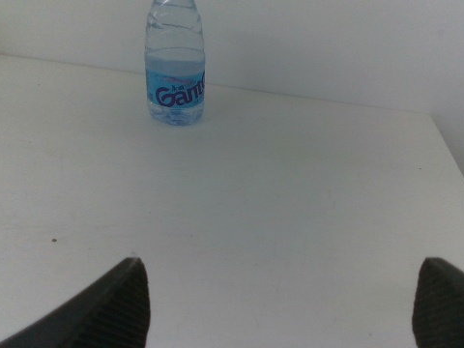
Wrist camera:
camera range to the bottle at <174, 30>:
0.46 m.
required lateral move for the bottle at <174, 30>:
Left.
